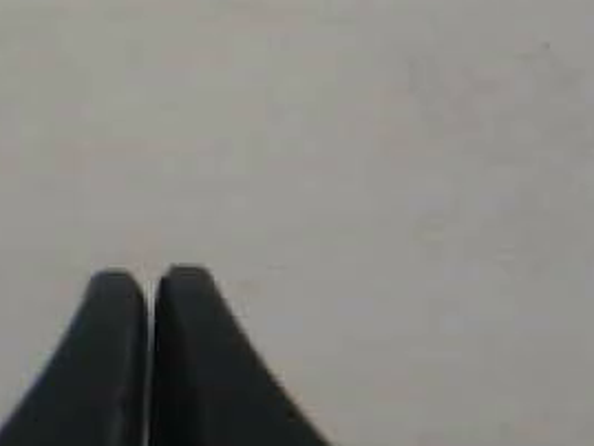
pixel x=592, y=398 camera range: 33 centimeters
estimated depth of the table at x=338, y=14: 47 centimeters
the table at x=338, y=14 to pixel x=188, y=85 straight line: 8 centimeters
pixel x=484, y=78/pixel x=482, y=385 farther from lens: Pixel x=484, y=78
